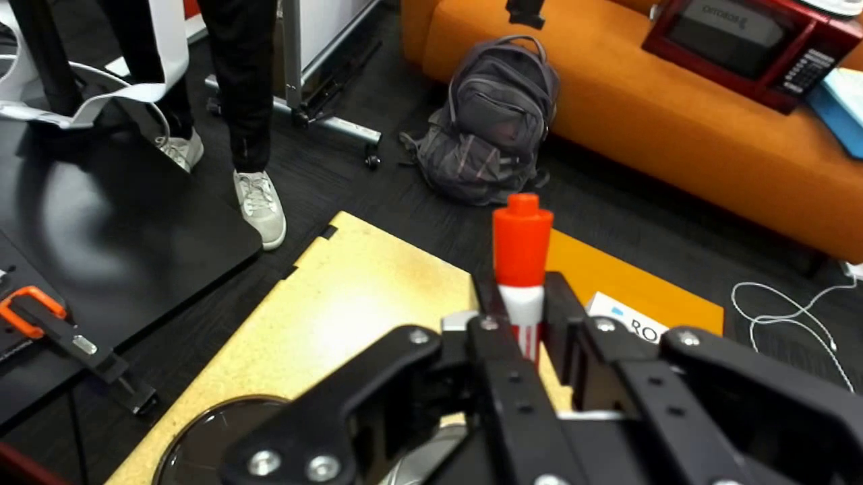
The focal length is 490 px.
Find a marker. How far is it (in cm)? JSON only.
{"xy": [522, 221], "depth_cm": 15.4}
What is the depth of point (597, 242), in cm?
154.6
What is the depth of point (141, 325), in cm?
38.7
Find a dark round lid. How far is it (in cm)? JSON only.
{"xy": [190, 462], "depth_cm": 32.2}
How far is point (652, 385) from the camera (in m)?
0.096
